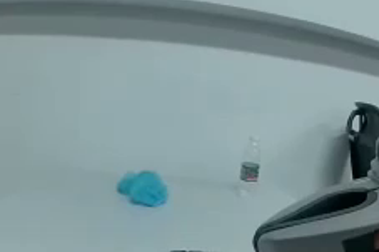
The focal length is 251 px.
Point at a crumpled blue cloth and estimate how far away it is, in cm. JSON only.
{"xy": [142, 191], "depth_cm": 74.9}
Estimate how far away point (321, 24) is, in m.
0.99
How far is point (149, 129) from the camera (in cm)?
114.3
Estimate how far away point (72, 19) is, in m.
1.03
